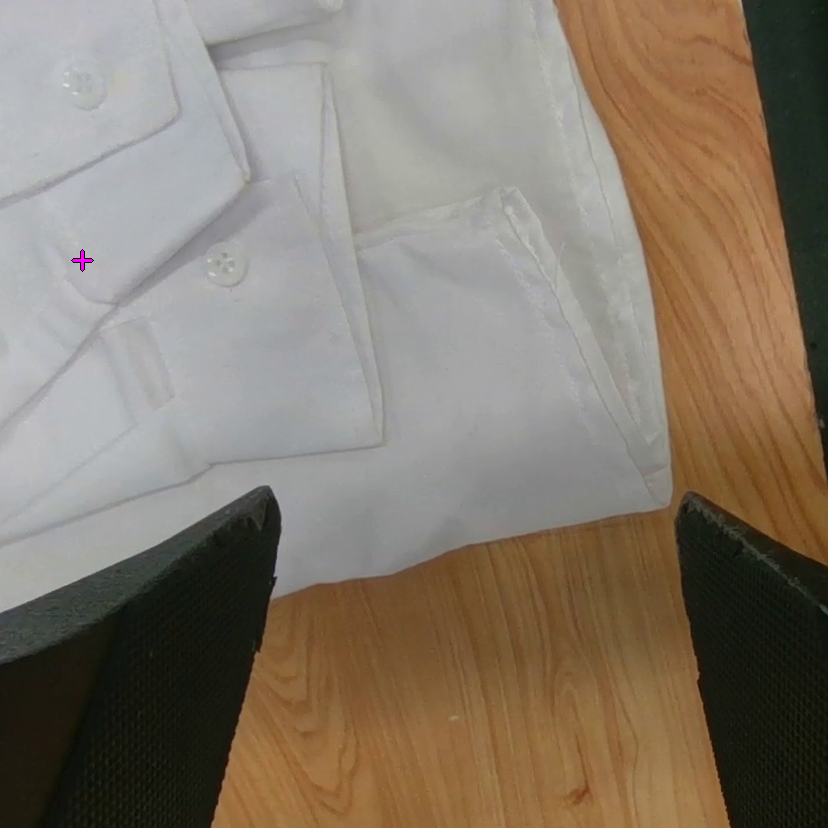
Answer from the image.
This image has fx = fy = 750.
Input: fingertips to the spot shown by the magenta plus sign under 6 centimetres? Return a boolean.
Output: false
